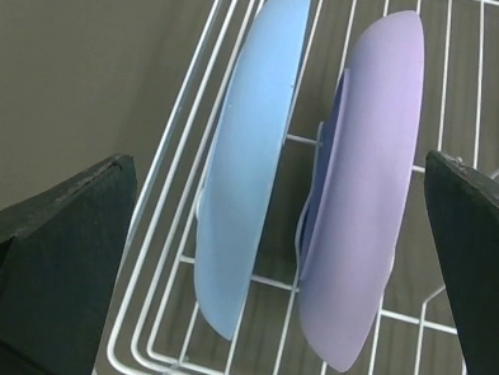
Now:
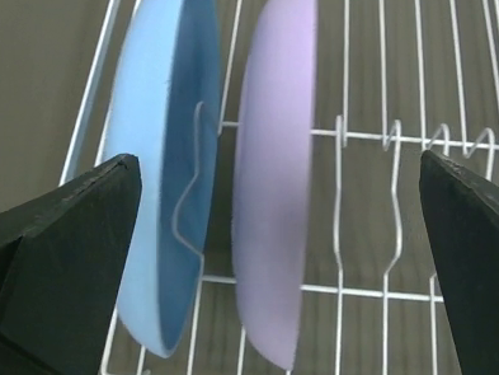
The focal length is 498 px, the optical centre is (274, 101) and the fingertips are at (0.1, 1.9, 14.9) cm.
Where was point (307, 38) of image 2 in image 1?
[417, 67]
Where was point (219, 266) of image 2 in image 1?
[265, 269]
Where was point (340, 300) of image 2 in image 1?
[379, 320]
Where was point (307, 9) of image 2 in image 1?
[417, 42]
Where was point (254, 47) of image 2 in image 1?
[354, 69]
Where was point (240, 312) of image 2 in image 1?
[303, 310]
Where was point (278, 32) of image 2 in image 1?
[381, 59]
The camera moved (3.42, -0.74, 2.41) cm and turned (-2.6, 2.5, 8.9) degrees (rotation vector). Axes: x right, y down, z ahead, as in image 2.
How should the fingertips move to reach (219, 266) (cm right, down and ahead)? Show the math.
Match in image 1: (265, 269)
Lens distortion: small
Without the rotation = (265, 269) rotated by (2.6, -2.5, -8.9) degrees = (268, 245)
Shift in x = 268 − 219 = 49 px
Pixels from centre = 268 − 274 = -6 px
Depth = (focal length × move right − pixels from centre × move ahead) ÷ shift = (498 × 3.42 − (-6) × 2.41) ÷ 49 = (1703.16 − (-14.46)) ÷ 49 = 1717.62 ÷ 49 = 35.1 cm
Right of the camera = (x − centre x) × depth ÷ focal length = (219 − 274) × 35.1 ÷ 498 = -3.9 cm
Down from the camera = (y − centre y) × depth ÷ focal length = (266 − 101) × 35.1 ÷ 498 = 11.6 cm
Offset = (right, down, depth) − fingertips = (-3.9, 11.6, 35.1) − (0.1, 1.9, 14.9) = (-4.0, 9.7, 20.2) cm
If I closed now, would that point be between the fingertips? no
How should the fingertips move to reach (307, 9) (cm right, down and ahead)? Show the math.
Match in image 1: (417, 42)
Lens distortion: small
Without the rotation = (417, 42) rotated by (2.6, -2.5, -8.9) degrees = (382, 0)
Shift in x = 382 − 307 = 75 px
Pixels from centre = 382 − 274 = 108 px
Depth = (focal length × move right − pixels from centre × move ahead) ÷ shift = (498 × 3.42 − 108 × 2.41) ÷ 75 = (1703.16 − 260.28) ÷ 75 = 1442.88 ÷ 75 = 19.2 cm
Right of the camera = (x − centre x) × depth ÷ focal length = (307 − 274) × 19.2 ÷ 498 = 1.3 cm
Down from the camera = (y − centre y) × depth ÷ focal length = (9 − 101) × 19.2 ÷ 498 = -3.5 cm
Offset = (right, down, depth) − fingertips = (1.3, -3.5, 19.2) − (0.1, 1.9, 14.9) = (1.2, -5.4, 4.3) cm
If I closed now, would that point be between the fingertips? no
